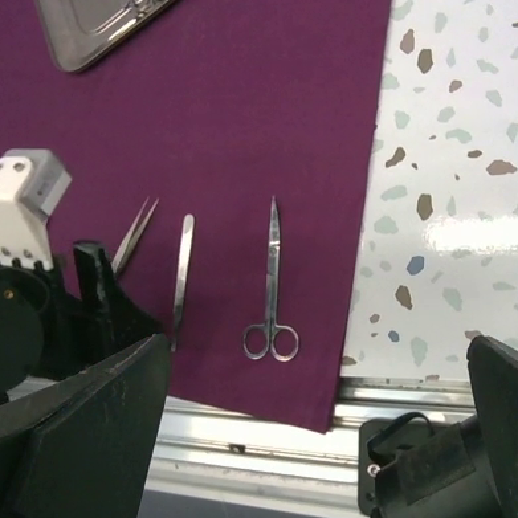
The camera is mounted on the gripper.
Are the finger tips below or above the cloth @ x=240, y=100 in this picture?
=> Below.
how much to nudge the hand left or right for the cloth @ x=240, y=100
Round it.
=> 3 inches to the left.
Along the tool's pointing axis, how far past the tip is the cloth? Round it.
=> Approx. 14 inches.
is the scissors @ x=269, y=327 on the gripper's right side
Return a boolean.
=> False
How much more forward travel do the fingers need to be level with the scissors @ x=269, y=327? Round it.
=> Approx. 7 inches.
